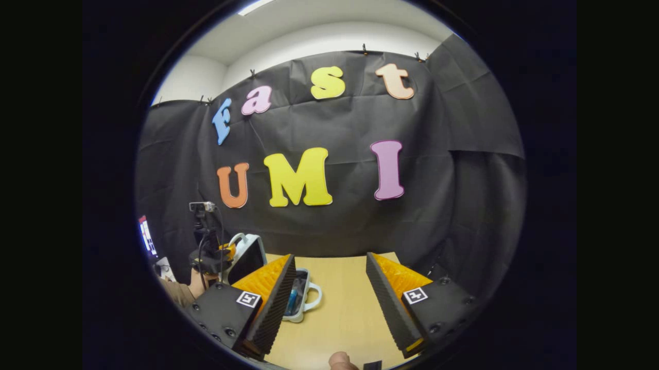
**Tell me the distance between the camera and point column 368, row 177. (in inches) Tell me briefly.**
31.6 inches.

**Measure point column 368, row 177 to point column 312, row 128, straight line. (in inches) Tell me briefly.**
Roughly 15.8 inches.

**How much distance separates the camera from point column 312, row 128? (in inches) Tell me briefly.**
Around 31.4 inches.

